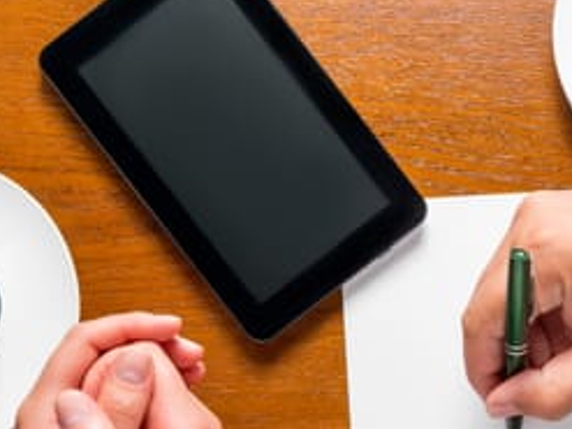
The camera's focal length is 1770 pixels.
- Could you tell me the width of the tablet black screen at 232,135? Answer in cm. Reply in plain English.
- From the image, the width of the tablet black screen at 232,135 is estimated at 8.7 cm.
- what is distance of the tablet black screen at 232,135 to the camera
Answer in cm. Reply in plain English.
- The tablet black screen at 232,135 lies at roughly 94.6 cm from the camera.
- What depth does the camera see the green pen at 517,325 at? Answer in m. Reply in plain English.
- The range from the camera to the green pen at 517,325 is 0.851 m.
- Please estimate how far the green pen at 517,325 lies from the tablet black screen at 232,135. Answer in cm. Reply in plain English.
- distance from the green pen at 517,325 to the tablet black screen at 232,135 is roughly 20.4 cm
